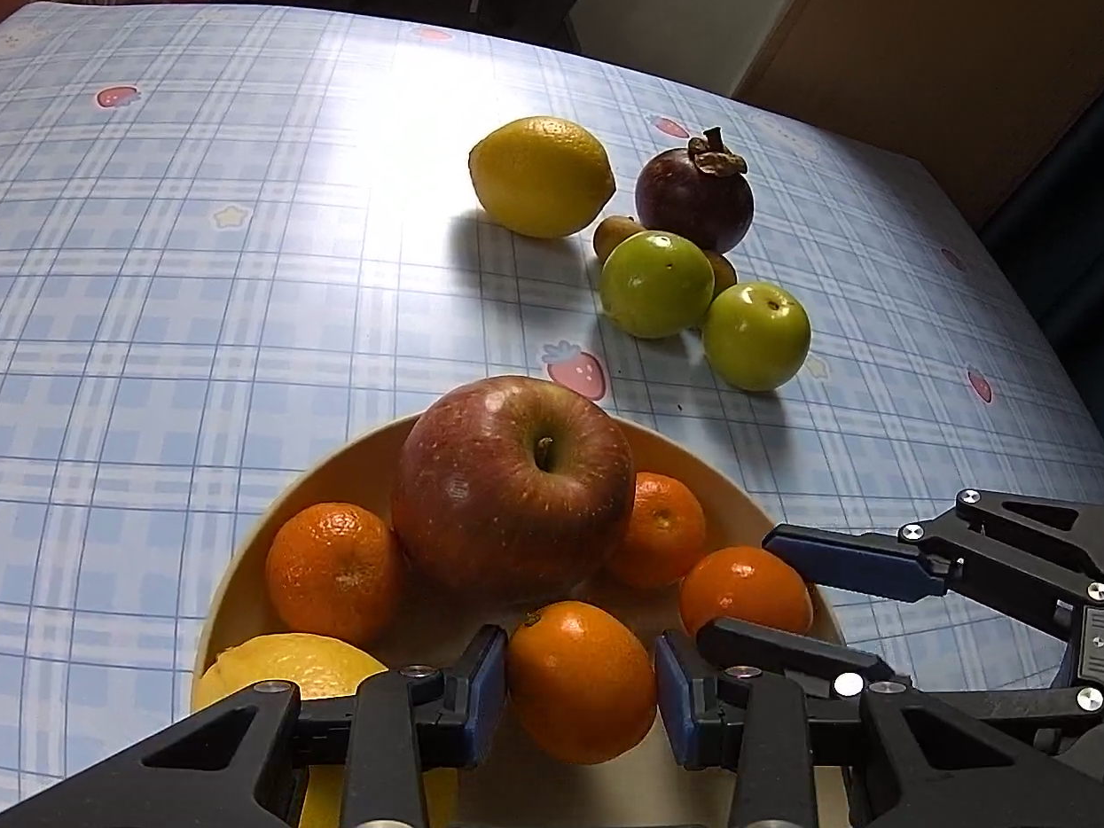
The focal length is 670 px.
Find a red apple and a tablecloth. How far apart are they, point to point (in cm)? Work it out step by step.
Red apple: at (514, 483), depth ~ 15.3 cm
Tablecloth: at (104, 284), depth ~ 20.1 cm
Offset across the image ~ 18.7 cm
Depth offset = 20.1 - 15.3 = 4.8 cm
Total distance = sqrt(offset across the image**2 + depth offset**2) = sqrt(18.7**2 + 4.8**2) = 19.3 cm
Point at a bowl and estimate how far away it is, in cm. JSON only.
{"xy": [236, 584], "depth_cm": 14.9}
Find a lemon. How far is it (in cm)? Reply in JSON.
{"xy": [543, 176], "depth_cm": 25.2}
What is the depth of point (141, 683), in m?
0.15
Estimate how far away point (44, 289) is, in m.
0.19
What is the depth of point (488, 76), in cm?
35.9
